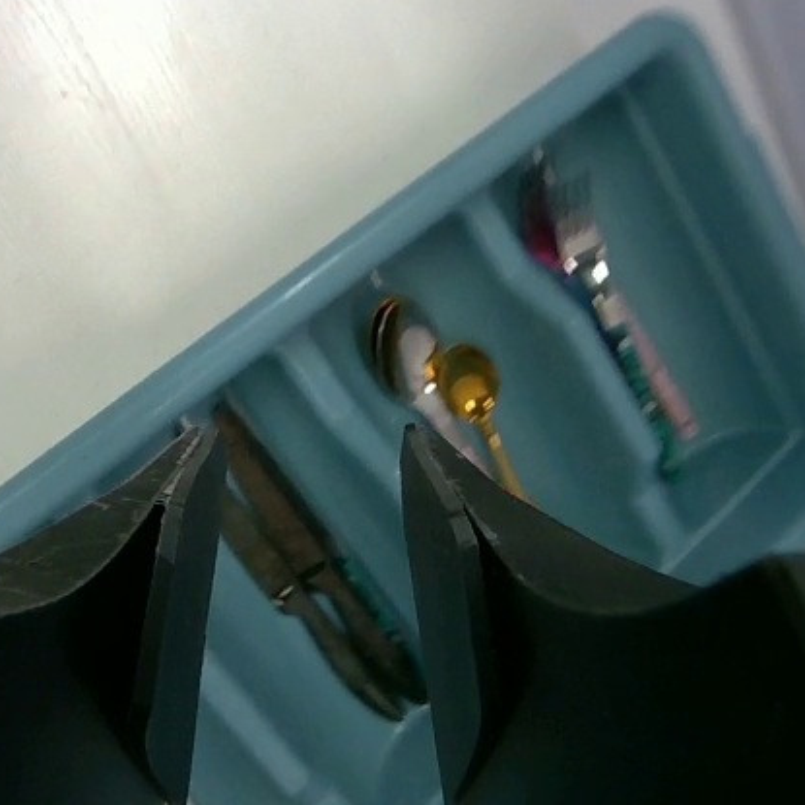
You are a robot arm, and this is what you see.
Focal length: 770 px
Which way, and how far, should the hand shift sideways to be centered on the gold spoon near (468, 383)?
Right by 0.086 meters
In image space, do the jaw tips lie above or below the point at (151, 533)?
Above
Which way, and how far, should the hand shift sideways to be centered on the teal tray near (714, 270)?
Right by 0.232 meters
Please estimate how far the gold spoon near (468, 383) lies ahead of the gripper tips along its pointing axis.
0.175 meters
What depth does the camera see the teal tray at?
0.437 meters
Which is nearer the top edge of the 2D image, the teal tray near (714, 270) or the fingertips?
The teal tray near (714, 270)
